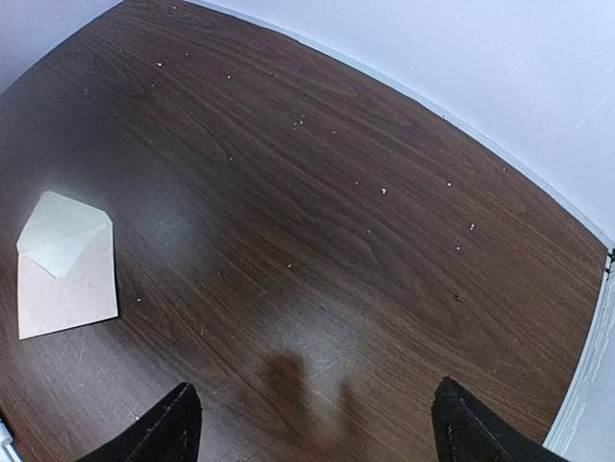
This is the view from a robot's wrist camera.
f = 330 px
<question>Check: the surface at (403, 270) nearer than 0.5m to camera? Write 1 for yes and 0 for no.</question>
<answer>1</answer>
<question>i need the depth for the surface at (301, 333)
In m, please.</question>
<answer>0.297m</answer>
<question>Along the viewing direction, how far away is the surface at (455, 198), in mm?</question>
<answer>364mm</answer>
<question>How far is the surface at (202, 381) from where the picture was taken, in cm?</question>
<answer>27.3cm</answer>
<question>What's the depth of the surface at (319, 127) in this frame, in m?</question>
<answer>0.398m</answer>
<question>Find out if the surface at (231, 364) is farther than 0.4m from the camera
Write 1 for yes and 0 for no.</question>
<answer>0</answer>
